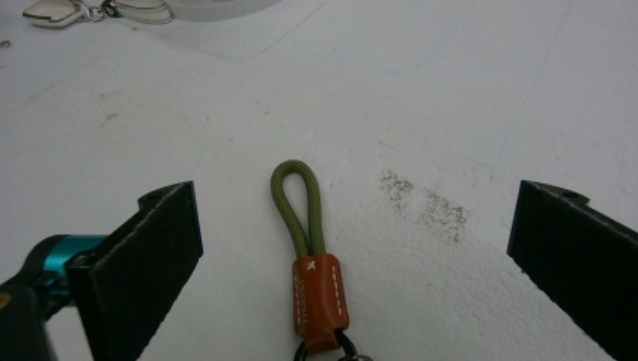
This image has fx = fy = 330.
[request] The spot at pixel (270,41) from the spot at pixel (474,130), distance in cm? Round it. Digits only.
[reply] 19
[request] How far from the camera would you say the spot at pixel (265,164) is in cm? Round it. Digits only.
[reply] 20
[request] Is the distance from the camera to the spot at pixel (485,72) smaller than the distance from the camera to the spot at pixel (270,41)? Answer yes or no.
[reply] Yes.
[request] From the camera, how far is the spot at pixel (118,50) in cm? Round it. Digits only.
[reply] 32
[request] How far into the scene is the spot at pixel (474,130), counting from the camera in cm? Round it. Digits only.
[reply] 20
[request] Which has the larger depth value, the spot at pixel (310,54) or the spot at pixel (444,78)?
[reply] spot at pixel (310,54)
